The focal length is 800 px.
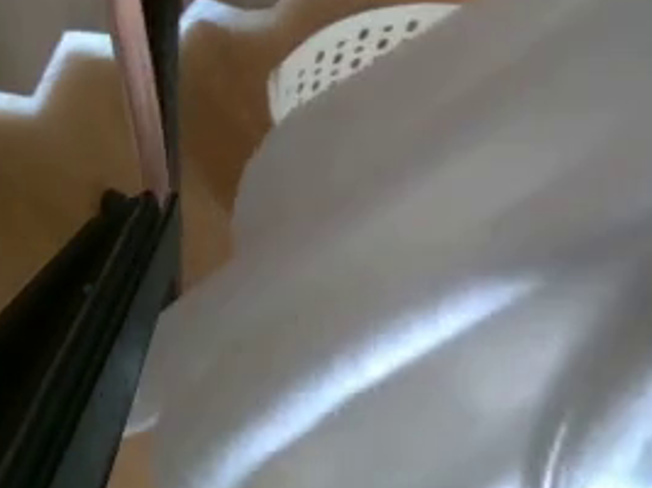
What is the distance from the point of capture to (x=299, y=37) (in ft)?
4.54

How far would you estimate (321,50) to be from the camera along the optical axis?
103.2cm

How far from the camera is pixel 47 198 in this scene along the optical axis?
1.22m

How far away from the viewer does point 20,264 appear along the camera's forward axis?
117.7 cm

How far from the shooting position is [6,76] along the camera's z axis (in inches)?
46.00

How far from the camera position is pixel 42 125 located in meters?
1.25

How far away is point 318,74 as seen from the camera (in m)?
1.07

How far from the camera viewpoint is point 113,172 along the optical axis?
124.8 cm
